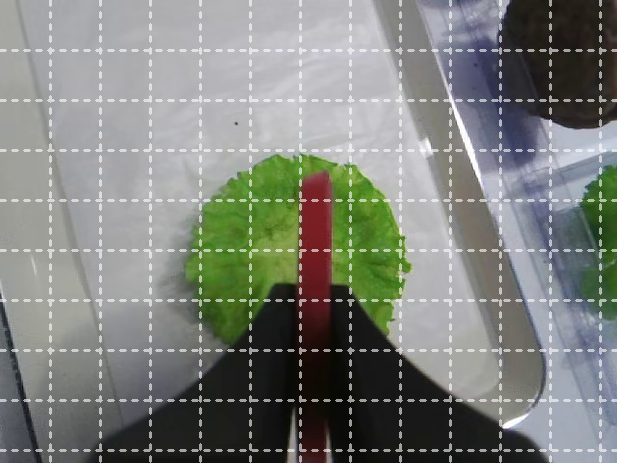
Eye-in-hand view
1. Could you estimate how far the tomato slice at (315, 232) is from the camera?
0.107 meters
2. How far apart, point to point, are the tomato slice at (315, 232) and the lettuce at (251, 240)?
0.140 meters
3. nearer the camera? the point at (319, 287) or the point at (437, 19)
the point at (319, 287)
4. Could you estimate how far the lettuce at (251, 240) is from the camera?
0.243 meters
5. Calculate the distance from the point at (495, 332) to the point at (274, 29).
0.227 meters
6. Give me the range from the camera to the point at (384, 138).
0.291 meters
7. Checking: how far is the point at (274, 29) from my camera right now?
0.288 meters
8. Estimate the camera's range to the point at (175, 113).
0.266 meters
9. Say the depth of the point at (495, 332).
0.288 meters
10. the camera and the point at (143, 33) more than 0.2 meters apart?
yes
